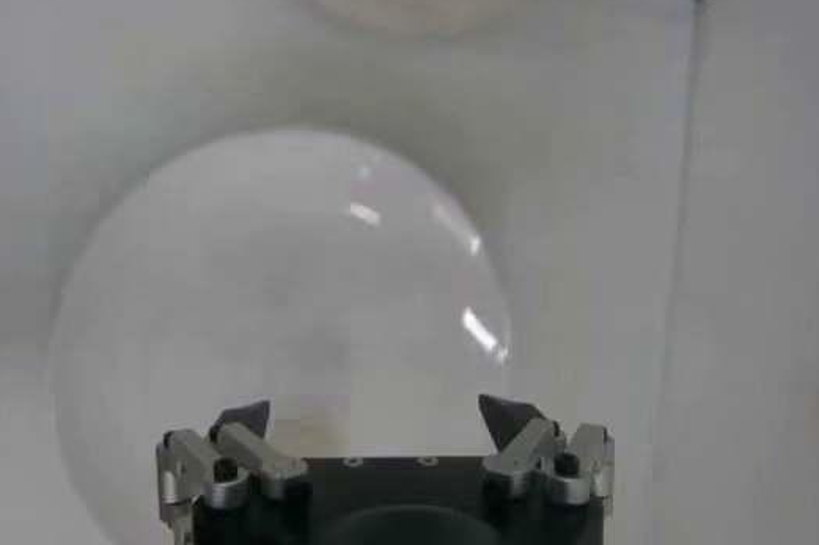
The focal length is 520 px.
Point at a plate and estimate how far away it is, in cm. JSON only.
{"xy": [286, 289], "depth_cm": 35.9}
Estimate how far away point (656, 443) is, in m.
0.480
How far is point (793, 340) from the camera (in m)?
0.387
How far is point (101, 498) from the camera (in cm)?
32.4
